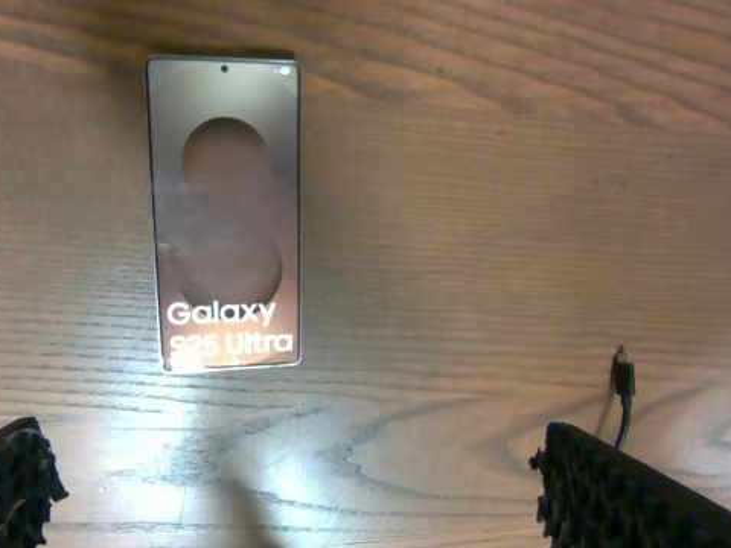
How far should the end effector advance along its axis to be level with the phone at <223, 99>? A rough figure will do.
7 inches.
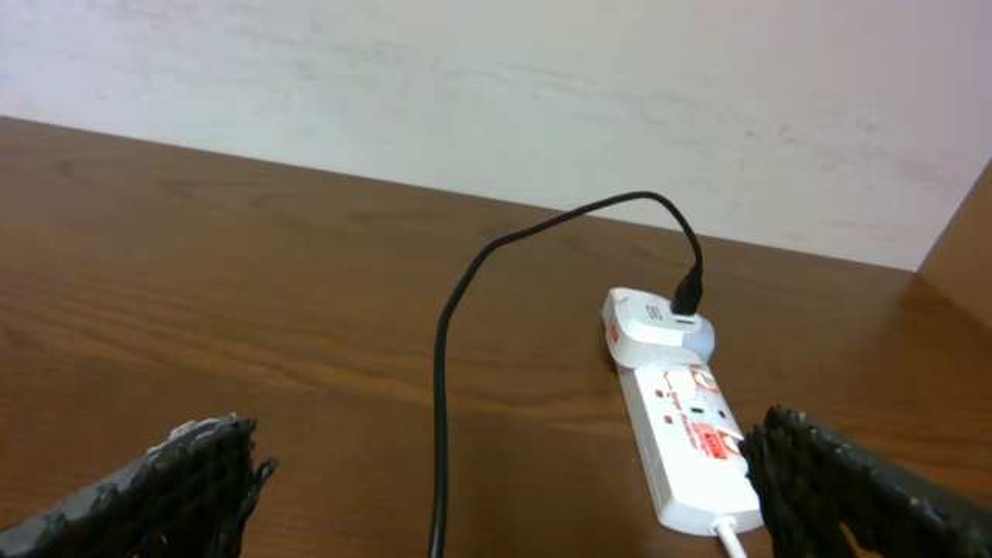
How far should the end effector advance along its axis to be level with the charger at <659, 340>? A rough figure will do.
9 inches.
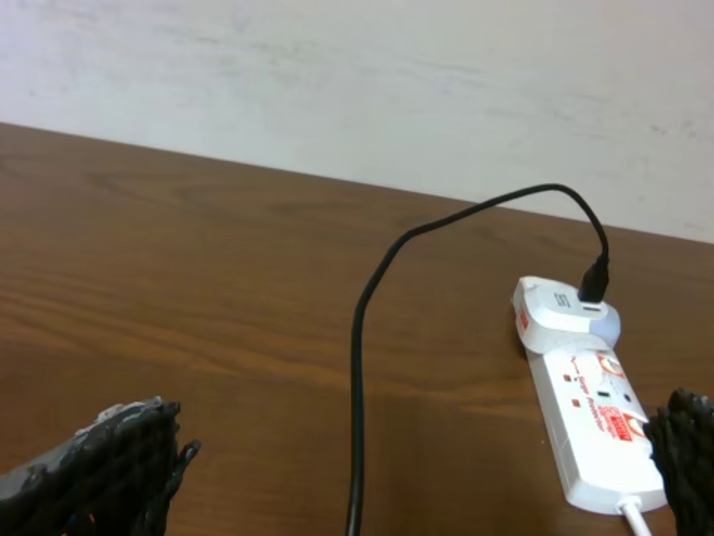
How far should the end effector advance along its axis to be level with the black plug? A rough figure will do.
9 inches.
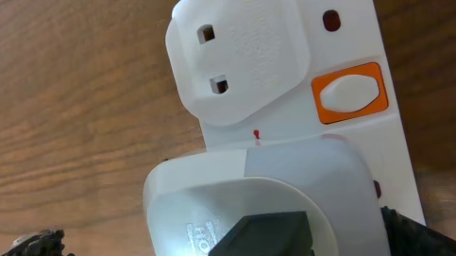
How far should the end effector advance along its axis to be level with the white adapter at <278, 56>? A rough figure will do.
1 inch.
